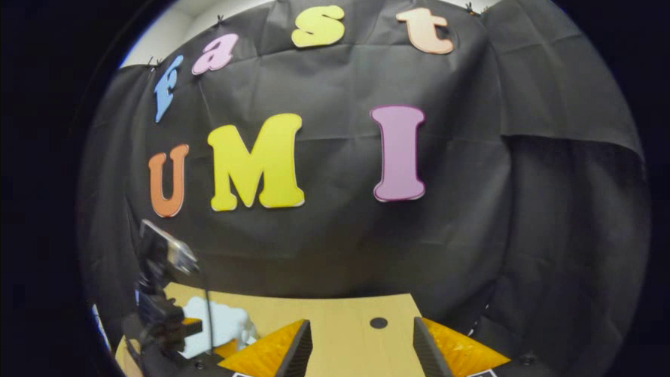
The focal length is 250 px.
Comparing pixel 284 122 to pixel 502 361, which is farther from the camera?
pixel 284 122

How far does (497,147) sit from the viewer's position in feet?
2.51

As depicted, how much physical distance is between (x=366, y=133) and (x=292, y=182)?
0.27 metres

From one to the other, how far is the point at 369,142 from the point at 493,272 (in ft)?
2.40

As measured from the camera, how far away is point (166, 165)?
766 mm

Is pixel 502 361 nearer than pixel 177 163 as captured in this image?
Yes

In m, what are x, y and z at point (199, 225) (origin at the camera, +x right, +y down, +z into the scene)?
(-0.490, 0.123, 0.793)

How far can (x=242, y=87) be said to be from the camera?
2.513 ft

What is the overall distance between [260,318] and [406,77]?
1.00m

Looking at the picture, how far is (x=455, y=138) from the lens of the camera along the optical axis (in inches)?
29.55

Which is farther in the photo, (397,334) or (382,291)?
(382,291)

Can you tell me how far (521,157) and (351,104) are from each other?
25.20 inches

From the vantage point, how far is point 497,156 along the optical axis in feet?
2.52

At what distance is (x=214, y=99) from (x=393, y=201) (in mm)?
758

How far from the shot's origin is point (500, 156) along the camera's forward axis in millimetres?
768

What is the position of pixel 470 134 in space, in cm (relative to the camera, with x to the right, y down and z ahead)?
(45.2, -23.7, 75.3)

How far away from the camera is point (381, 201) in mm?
720

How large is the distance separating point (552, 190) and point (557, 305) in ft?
1.53

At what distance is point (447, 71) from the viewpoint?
70.9 cm

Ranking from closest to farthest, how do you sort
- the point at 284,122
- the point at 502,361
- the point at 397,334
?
1. the point at 502,361
2. the point at 397,334
3. the point at 284,122

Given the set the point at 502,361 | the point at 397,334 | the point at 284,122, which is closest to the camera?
the point at 502,361

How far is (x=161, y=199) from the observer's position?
2.529 ft

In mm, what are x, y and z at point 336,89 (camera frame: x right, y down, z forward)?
(-2, -361, 731)
